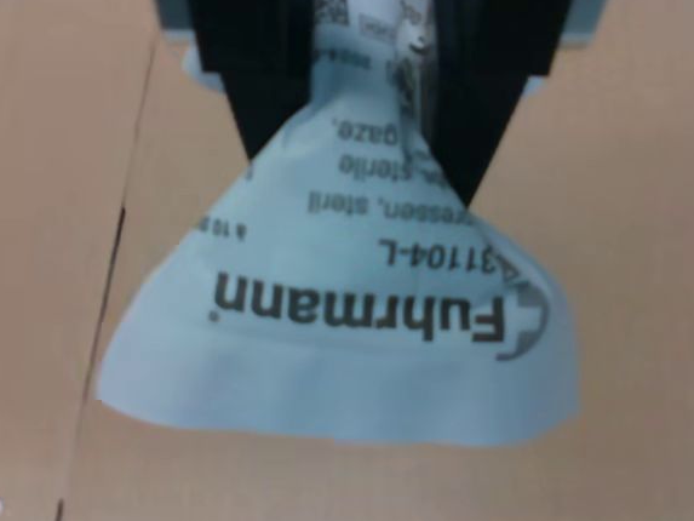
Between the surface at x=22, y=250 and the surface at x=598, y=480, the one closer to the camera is the surface at x=598, y=480.
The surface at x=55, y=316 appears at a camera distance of 29.2cm.
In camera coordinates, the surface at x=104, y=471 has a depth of 25.9cm.
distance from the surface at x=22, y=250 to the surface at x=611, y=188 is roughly 23.3cm
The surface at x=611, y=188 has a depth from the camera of 27.3cm.
